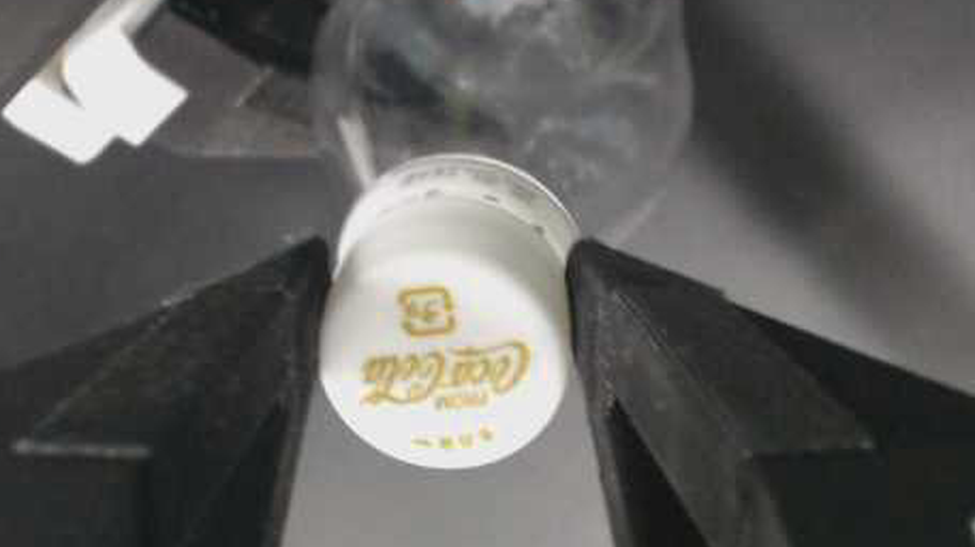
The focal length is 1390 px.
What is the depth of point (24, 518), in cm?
8.1
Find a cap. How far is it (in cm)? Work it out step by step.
Pixel: (447, 353)
Edge pixels: (440, 467), (455, 155)
Apparent size = √((455 − 440)² + (467 − 155)²) = 312 px
Physical size ≈ 3.9 cm
Depth = focal length × physical size / apparent size = 1390 × 3.9 / 312 = 17.4 cm
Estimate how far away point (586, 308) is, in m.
0.149
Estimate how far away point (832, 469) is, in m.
0.086
